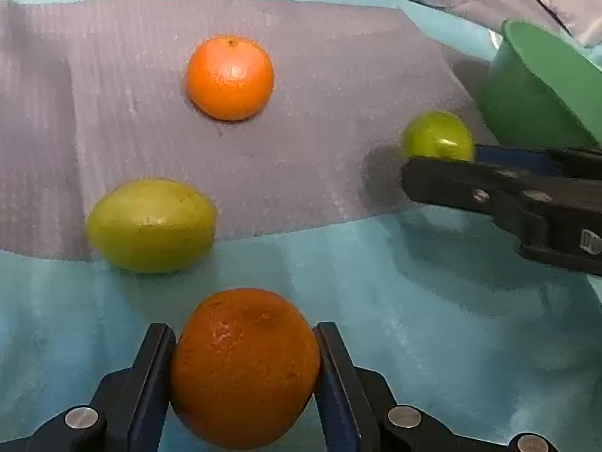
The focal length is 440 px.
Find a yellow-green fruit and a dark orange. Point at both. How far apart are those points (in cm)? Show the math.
Yellow-green fruit: pixel (150, 226), depth ~ 14.3 cm
Dark orange: pixel (246, 358), depth ~ 9.1 cm
Difference across the image ~ 4.2 cm
Depth difference = 14.3 - 9.1 = 5.2 cm
Straight-line distance = sqrt(difference across the image**2 + depth difference**2) = sqrt(4.2**2 + 5.2**2) = 6.7 cm
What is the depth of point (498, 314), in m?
0.182
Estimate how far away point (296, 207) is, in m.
0.203
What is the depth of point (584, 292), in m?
0.175
